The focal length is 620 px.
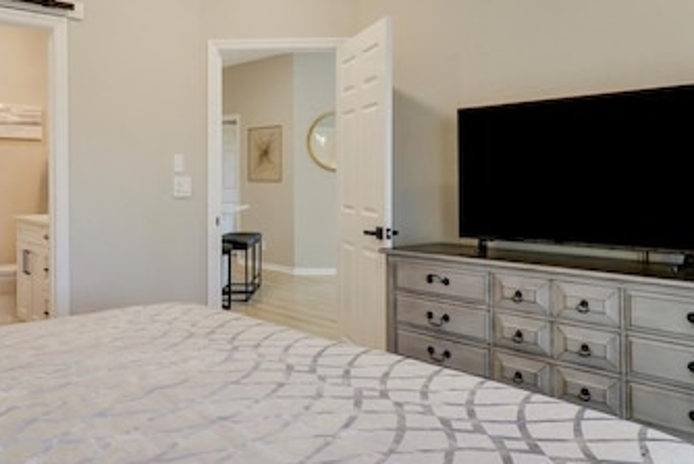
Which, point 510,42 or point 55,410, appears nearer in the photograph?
point 55,410

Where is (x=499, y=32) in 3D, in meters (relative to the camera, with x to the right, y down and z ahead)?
(0.81, -1.08, 3.36)

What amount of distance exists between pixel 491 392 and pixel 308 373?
428mm

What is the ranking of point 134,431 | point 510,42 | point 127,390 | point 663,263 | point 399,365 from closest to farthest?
1. point 134,431
2. point 127,390
3. point 399,365
4. point 663,263
5. point 510,42

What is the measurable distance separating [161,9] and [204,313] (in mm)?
2399

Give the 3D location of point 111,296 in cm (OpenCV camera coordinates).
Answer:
(-143, 39, 363)

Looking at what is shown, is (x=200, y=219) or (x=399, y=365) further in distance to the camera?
(x=200, y=219)

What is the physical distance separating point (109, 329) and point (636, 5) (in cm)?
264

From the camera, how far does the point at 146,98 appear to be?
147 inches

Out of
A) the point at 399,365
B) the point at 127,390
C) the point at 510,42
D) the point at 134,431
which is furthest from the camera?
the point at 510,42

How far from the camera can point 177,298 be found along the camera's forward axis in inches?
156

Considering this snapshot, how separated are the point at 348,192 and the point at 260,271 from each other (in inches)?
151

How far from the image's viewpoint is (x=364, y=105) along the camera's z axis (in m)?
3.56

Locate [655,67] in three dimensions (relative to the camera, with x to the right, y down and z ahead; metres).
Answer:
(1.36, -0.74, 2.84)

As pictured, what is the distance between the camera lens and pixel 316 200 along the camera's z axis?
8.01 m

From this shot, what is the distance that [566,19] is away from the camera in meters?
3.10

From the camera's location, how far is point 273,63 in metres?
8.07

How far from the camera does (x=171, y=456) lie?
1.06 m

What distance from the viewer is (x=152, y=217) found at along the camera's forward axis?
3.81 m

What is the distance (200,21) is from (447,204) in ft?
6.57

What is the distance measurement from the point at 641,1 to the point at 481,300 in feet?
5.03

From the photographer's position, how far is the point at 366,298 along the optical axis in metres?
3.64
